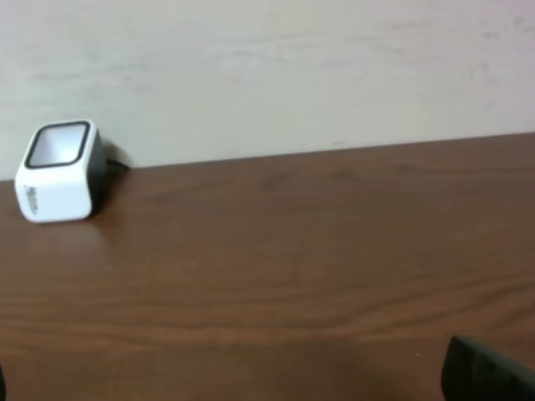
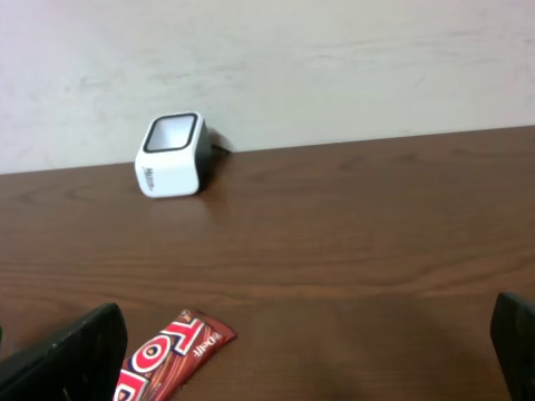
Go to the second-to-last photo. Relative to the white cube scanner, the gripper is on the right.
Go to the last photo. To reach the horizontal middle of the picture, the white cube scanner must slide right.
